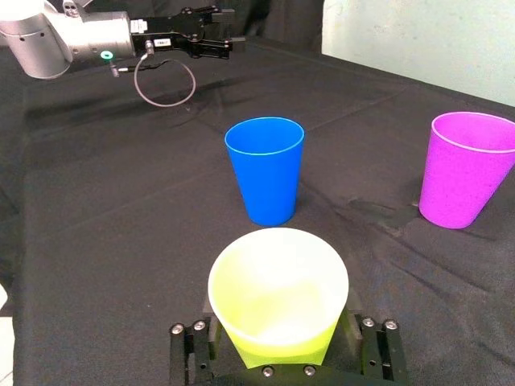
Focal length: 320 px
Query: How wide is the blue cup at (263, 145), for grasping purposes?
Result: approximately 0.053 m
Query: real length of the blue cup at (263, 145)?
Result: approximately 0.093 m
Query: Which is farther out, the blue cup at (263, 145) or the purple cup at (471, 150)?
Result: the blue cup
